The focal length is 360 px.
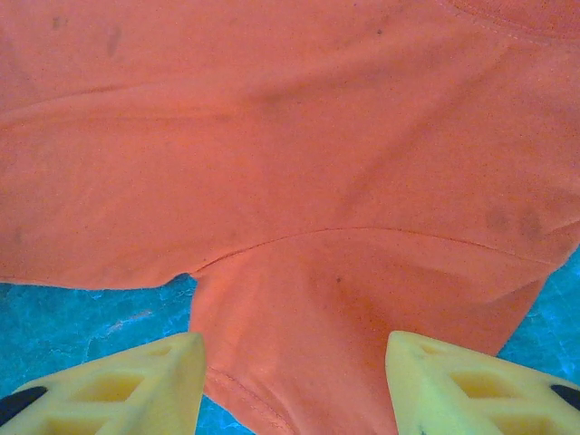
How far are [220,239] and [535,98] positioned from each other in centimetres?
19.0

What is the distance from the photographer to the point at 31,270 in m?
0.324

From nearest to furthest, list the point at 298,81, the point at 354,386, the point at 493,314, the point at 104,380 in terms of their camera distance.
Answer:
1. the point at 104,380
2. the point at 493,314
3. the point at 354,386
4. the point at 298,81

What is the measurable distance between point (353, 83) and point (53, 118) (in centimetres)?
27.7

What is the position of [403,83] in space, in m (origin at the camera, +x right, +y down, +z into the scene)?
(0.059, -0.070, 0.189)

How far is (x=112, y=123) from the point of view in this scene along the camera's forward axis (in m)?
0.284

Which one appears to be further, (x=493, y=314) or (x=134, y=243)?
(x=134, y=243)

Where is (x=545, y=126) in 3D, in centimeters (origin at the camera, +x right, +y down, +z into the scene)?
(11.5, -4.0, 16.1)

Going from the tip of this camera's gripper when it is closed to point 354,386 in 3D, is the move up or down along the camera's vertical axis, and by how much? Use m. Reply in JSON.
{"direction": "down", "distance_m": 0.059}

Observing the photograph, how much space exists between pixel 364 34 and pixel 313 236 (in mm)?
118

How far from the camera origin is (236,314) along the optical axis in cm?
22.7

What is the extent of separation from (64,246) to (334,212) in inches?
9.69

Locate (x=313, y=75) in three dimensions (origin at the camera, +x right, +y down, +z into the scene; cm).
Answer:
(1.2, -8.3, 21.1)

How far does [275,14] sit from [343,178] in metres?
0.116

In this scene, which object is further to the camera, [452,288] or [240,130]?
[240,130]

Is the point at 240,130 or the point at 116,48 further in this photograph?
the point at 116,48

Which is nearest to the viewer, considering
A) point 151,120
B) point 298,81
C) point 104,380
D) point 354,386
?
point 104,380

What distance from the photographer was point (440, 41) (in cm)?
18.1

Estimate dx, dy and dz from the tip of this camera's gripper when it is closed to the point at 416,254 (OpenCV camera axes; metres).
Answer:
(0.063, -0.015, 0.089)

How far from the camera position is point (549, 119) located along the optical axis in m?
0.160

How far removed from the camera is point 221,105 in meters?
0.239

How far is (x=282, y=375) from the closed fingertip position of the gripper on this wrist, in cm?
13.3

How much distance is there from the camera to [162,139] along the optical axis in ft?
0.855

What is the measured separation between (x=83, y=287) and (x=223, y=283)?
0.143 m

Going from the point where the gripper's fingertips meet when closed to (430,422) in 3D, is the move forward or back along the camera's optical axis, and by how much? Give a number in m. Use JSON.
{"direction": "back", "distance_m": 0.028}

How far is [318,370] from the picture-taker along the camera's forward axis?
0.202 meters

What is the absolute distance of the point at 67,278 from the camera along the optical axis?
0.988 feet
